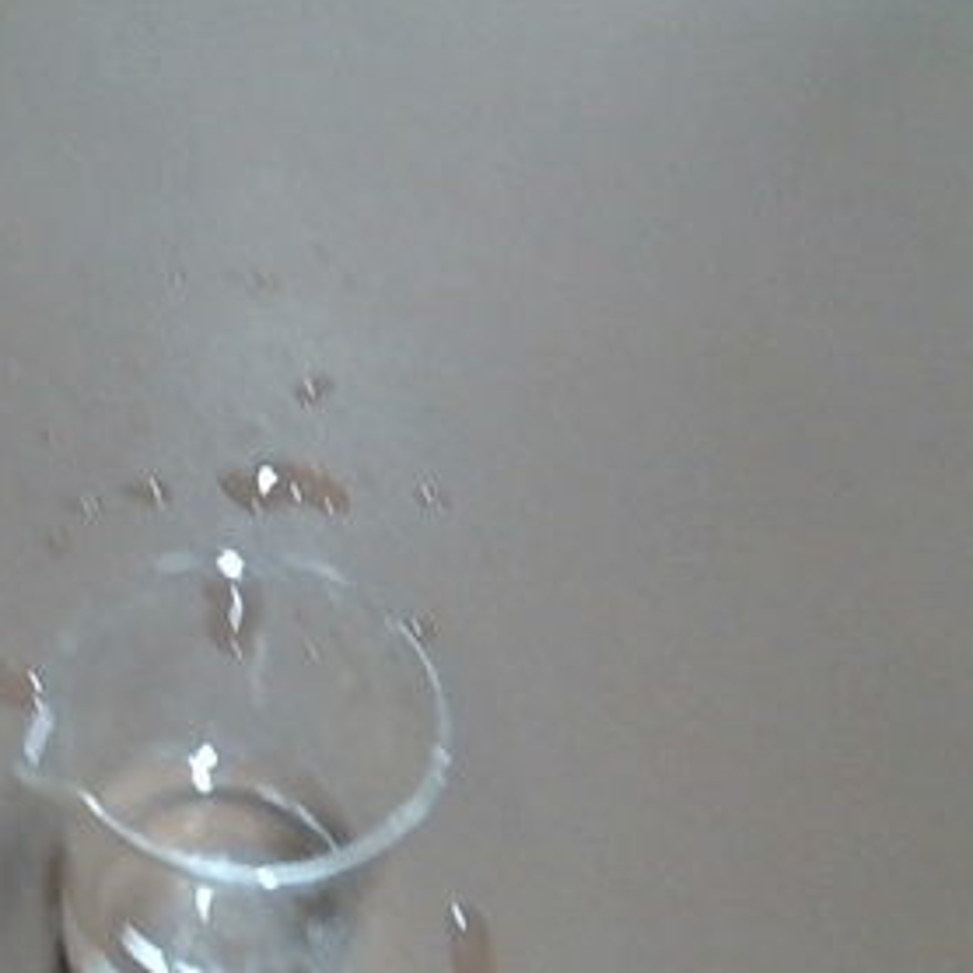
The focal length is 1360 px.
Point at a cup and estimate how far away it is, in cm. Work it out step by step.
Pixel: (243, 719)
Edge pixels: (37, 717), (370, 874)
Size in pixels = √((370 - 37)² + (874 - 717)²) = 368 px
Physical size ≈ 6.4 cm
Depth = focal length × physical size / size in pixels = 1360 × 6.4 / 368 = 23.7 cm
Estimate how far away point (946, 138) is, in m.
0.435
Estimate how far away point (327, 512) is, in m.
0.283
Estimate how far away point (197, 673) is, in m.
0.250
